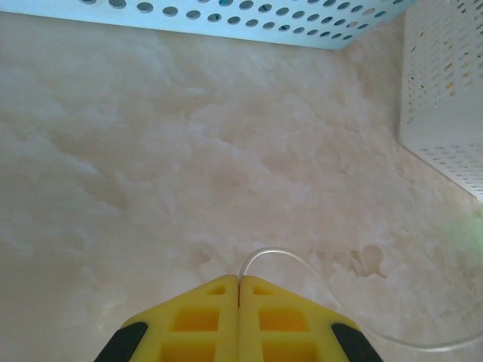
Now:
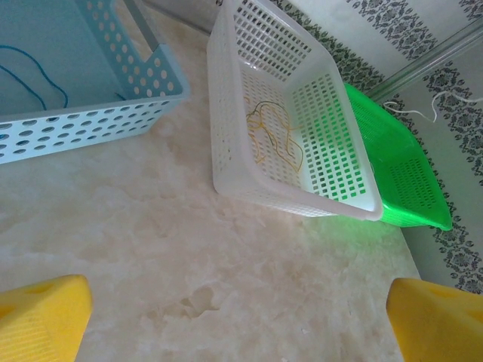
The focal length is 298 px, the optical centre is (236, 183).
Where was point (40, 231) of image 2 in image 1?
[231, 121]
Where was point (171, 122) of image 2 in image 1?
[362, 49]
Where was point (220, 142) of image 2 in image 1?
[427, 80]
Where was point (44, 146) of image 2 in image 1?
[256, 23]
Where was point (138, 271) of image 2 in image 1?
[314, 201]
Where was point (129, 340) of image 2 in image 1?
[297, 274]
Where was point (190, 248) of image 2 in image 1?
[366, 196]
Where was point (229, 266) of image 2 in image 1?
[401, 232]
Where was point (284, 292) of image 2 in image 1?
[454, 288]
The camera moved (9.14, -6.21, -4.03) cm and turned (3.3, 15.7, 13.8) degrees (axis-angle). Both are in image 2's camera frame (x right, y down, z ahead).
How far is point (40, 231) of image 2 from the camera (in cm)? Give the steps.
Match in image 1: (231, 121)
Lens distortion: small
With the camera's turn undone = (231, 121) rotated by (-3.3, -15.7, -13.8) degrees = (135, 149)
Parallax in x = 135 − 40 = 95 px
Pixels from centre = 135 − 236 = -101 px
Depth = (focal length × move right − pixels from centre × move ahead) ÷ parallax = (298 × 9.14 − (-101) × (-4.03)) ÷ 95 = (2723.72 − 407.03) ÷ 95 = 2316.69 ÷ 95 = 24.4 cm
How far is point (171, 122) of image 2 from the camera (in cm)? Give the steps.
Match in image 1: (362, 49)
Lens distortion: small
With the camera's turn undone = (362, 49) rotated by (-3.3, -15.7, -13.8) degrees = (243, 62)
Parallax in x = 243 − 171 = 72 px
Pixels from centre = 243 − 236 = 7 px
Depth = (focal length × move right − pixels from centre × move ahead) ÷ parallax = (298 × 9.14 − 7 × (-4.03)) ÷ 72 = (2723.72 − (-28.21)) ÷ 72 = 2751.93 ÷ 72 = 38.2 cm
